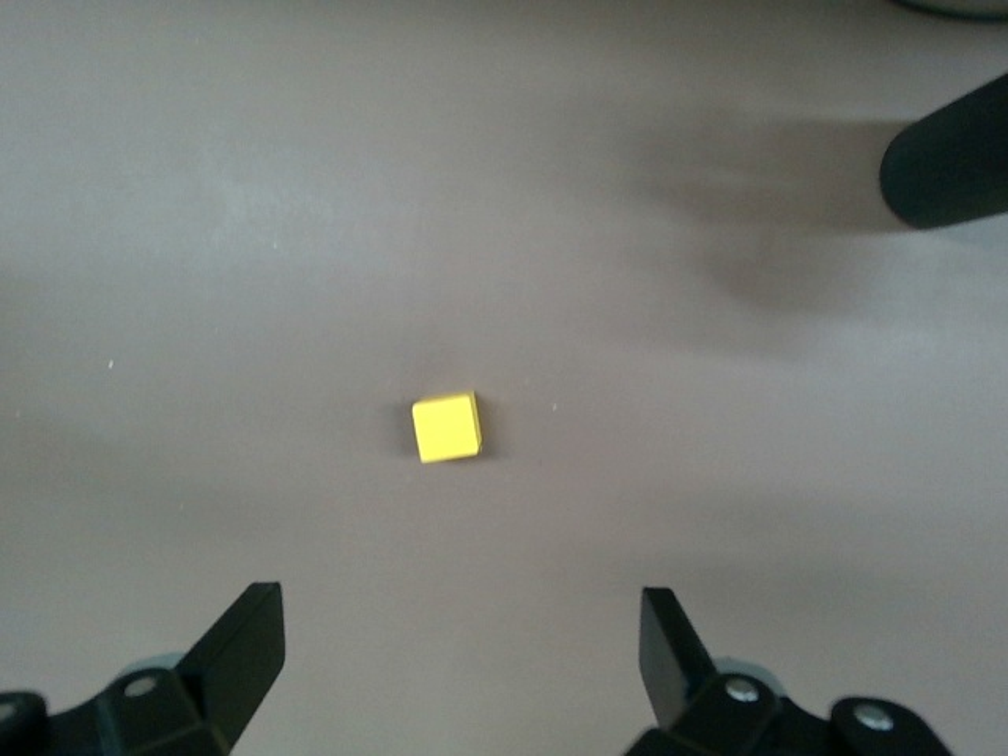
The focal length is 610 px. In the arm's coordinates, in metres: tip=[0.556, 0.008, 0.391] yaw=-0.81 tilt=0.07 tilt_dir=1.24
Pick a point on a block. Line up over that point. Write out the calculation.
Block: pixel (446, 421)
Going straight down, the gripper lands at: (506, 421)
Offset right in the picture ≈ -0.049 m
Offset up in the picture ≈ 0.007 m
Picture right, in the arm's axes = (cos(yaw), sin(yaw)) = (cos(-0.81), sin(-0.81)) = (0.689, -0.724)
Picture up, in the arm's axes = (-sin(yaw), cos(yaw)) = (0.724, 0.689)
Move = offset right × picture right + offset up × picture up = -0.049 × (0.689, -0.724) + 0.007 × (0.724, 0.689) = (-0.029, 0.040) m
Goal = tip + move = (0.556, 0.008) + (-0.029, 0.040) = (0.527, 0.048) m
Distance to move = √((-0.029)² + 0.040²) = 0.049 m
Lined up already (within 0.02 m)? 0.049 ≥ 0.02, so no
